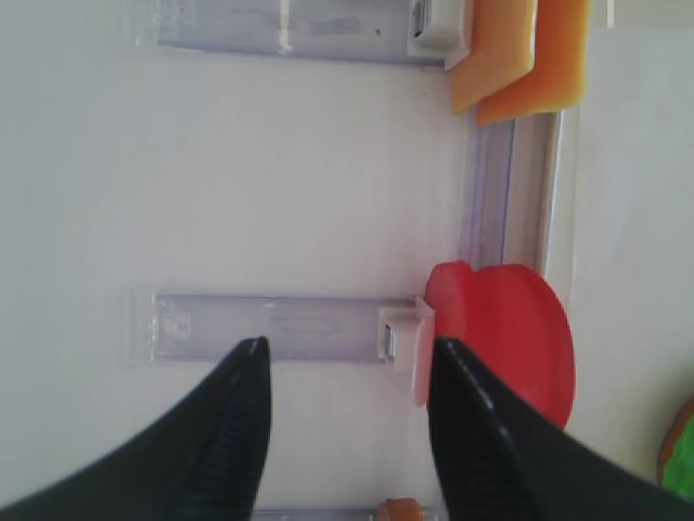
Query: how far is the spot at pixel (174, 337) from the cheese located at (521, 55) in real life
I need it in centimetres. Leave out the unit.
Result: 20.3
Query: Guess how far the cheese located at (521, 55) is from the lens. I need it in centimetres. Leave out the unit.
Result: 18.1
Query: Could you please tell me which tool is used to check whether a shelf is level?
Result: A spirit level
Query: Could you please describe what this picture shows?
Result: It shows a close view of a pale surface with clear plastic strips, white blocks and some colourful pieces, with two blurry dark shapes in the foreground.
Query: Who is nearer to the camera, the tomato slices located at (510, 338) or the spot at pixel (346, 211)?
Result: tomato slices located at (510, 338)
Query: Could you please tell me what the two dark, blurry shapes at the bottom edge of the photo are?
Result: They appear to be the fingers of the gripper that the camera is mounted on.
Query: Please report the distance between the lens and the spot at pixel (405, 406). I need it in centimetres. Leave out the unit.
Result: 28.1
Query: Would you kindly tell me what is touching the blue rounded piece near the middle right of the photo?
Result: The rounded piece there is actually red, not blue, and a small white block attached to a clear strip is next to it.
